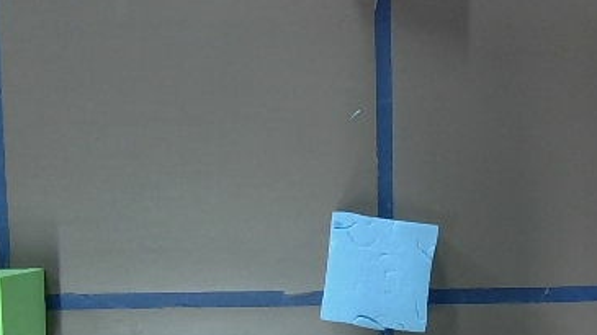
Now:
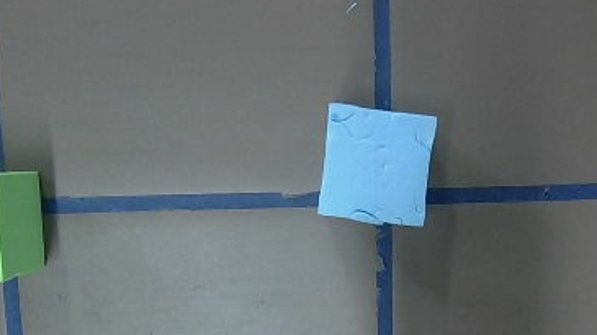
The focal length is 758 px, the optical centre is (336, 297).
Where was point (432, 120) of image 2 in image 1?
[433, 228]
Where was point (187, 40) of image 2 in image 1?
[194, 143]
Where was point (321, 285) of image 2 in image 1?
out of view
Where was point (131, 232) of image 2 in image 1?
[134, 329]
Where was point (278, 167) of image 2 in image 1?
[281, 267]
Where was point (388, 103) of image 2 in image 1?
[390, 206]
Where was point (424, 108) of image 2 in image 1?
[425, 214]
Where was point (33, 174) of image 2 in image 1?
[38, 271]
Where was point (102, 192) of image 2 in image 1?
[106, 289]
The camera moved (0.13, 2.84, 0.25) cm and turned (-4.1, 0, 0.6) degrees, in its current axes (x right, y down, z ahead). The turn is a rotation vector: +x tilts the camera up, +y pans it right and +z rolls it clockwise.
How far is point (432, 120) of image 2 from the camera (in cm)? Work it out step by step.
Match in image 1: (433, 228)
Lens distortion: small
Corrected for the turn = (433, 228) rotated by (4.1, 0, -0.6) degrees = (433, 172)
Disparity in y = 172 - 120 = 52 px
Pixels from centre = 172 - 297 = -125 px
Depth = (focal length · move down - pixels from centre · move ahead) / disparity = (758 · 2.84 - (-125) · 0.25) / 52 = (2152.72 - (-31.25)) / 52 = 2183.97 / 52 = 42.0 cm
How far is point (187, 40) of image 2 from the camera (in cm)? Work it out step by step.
Match in image 1: (194, 143)
Lens distortion: small
Corrected for the turn = (194, 143) rotated by (4.1, 0, -0.6) degrees = (190, 87)
Disparity in y = 87 - 40 = 47 px
Pixels from centre = 87 - 297 = -210 px
Depth = (focal length · move down - pixels from centre · move ahead) / disparity = (758 · 2.84 - (-210) · 0.25) / 47 = (2152.72 - (-52.5)) / 47 = 2205.22 / 47 = 46.9 cm
